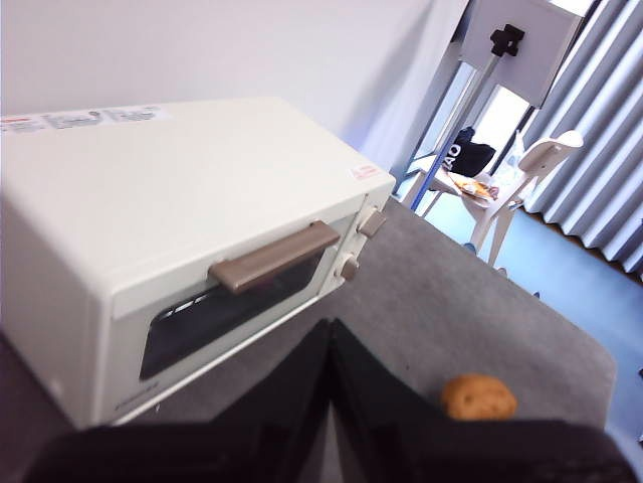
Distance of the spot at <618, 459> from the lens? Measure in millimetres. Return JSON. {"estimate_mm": 52}
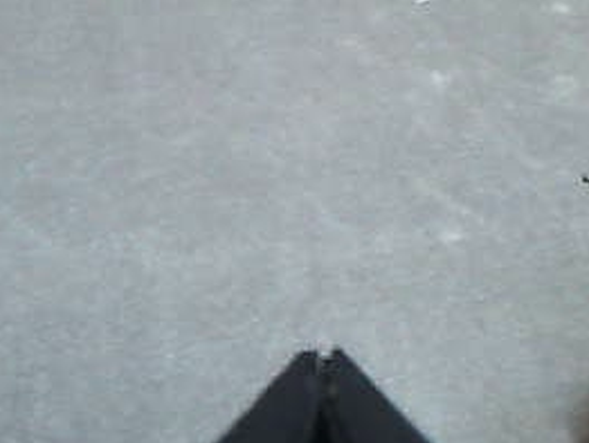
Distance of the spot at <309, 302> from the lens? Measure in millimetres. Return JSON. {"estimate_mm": 279}
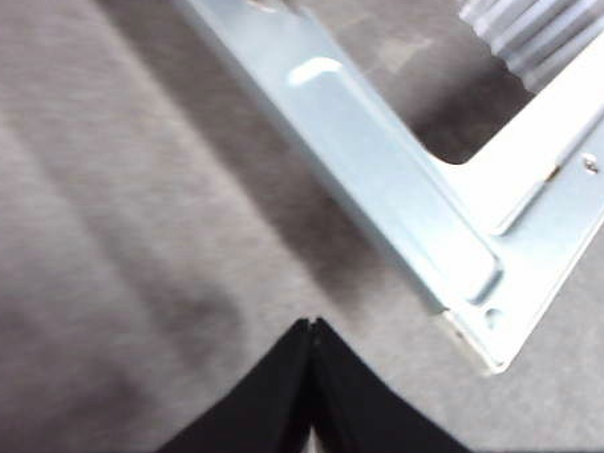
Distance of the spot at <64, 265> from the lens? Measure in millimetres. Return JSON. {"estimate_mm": 153}
